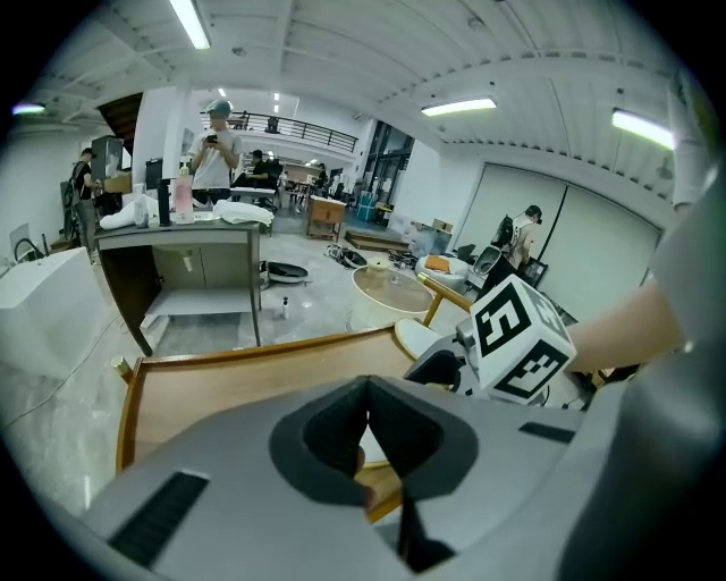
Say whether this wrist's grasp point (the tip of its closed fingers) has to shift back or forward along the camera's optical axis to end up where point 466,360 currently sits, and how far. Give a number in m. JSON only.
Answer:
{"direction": "forward", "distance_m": 0.053}

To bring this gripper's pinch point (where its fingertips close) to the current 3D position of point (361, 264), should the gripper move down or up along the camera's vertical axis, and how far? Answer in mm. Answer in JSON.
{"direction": "up", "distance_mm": 456}

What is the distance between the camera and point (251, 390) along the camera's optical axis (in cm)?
20.9

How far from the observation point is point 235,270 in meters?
1.003

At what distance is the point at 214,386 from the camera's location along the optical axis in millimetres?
190

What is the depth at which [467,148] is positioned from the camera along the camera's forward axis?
266.2 cm

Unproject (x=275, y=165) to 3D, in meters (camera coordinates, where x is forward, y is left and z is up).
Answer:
(2.784, 1.792, 2.614)

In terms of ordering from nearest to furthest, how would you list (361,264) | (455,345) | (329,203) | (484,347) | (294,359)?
1. (484,347)
2. (455,345)
3. (294,359)
4. (361,264)
5. (329,203)

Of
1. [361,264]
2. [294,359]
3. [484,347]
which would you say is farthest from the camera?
[361,264]

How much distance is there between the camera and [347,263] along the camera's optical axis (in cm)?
235.7

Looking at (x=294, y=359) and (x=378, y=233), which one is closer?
(x=294, y=359)

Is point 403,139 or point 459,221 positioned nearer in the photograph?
point 459,221

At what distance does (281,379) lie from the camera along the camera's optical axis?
24.5 centimetres

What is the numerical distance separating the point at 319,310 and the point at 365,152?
6.432 metres

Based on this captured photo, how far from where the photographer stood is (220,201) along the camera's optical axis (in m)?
0.571

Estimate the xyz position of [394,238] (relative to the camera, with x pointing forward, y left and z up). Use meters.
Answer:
(3.893, -0.734, 1.280)

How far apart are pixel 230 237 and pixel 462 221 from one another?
391.8cm

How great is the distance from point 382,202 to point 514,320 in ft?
19.974

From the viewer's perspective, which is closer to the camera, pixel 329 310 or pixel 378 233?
pixel 329 310

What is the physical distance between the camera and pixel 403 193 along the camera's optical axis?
4.337 m

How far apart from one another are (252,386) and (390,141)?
23.662 feet

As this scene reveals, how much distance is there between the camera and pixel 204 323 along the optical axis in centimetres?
94.3

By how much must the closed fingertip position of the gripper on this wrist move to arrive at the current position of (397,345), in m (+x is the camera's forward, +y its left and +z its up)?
(0.282, -0.074, -0.072)

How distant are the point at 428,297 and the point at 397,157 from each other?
5673mm

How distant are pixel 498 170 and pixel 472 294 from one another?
2557 millimetres

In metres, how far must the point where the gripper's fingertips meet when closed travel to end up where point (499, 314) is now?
0.113

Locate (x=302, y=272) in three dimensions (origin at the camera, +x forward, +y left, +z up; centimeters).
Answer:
(173.5, 63.9, 21.2)
